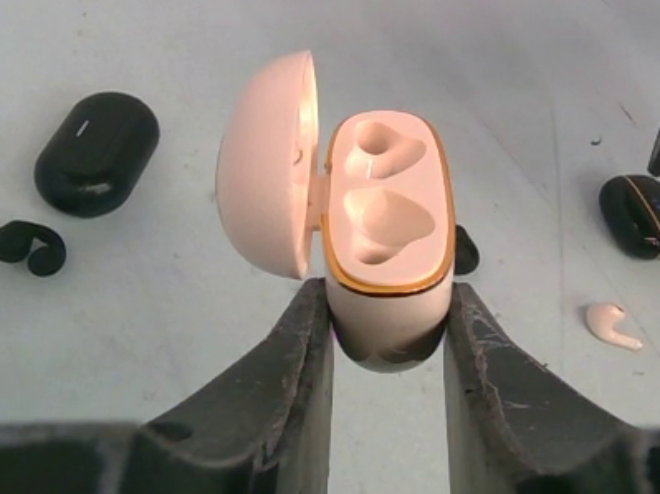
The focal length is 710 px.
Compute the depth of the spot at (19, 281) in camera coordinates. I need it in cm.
29.3 cm.
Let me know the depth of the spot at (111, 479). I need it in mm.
39 mm.
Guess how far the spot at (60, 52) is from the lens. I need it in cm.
36.9 cm.
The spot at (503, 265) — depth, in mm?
355 mm.
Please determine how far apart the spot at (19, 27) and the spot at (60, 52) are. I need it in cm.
2.5 cm.
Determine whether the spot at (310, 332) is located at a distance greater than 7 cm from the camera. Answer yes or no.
Yes.
